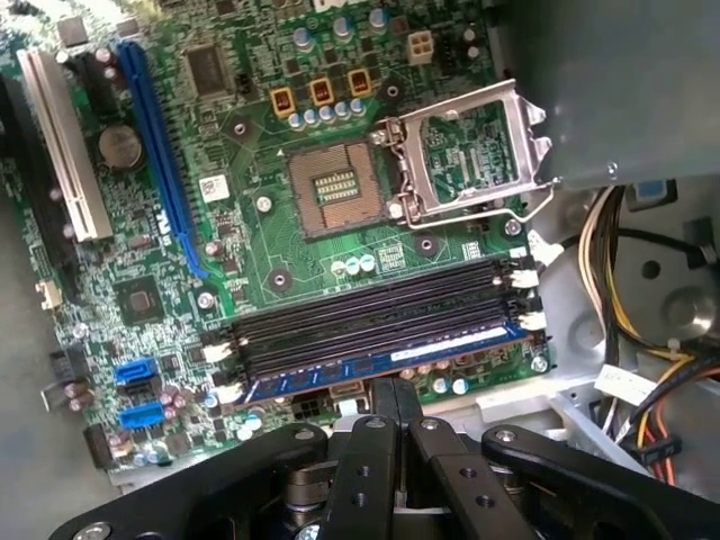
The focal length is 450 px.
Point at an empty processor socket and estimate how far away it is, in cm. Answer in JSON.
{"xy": [339, 186], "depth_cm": 21.6}
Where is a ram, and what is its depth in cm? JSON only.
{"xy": [383, 362], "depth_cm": 20.3}
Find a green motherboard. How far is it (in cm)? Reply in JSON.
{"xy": [271, 241], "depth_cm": 22.0}
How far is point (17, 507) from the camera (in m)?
0.19
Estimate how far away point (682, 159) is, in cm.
11.8
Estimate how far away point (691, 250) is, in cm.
22.9
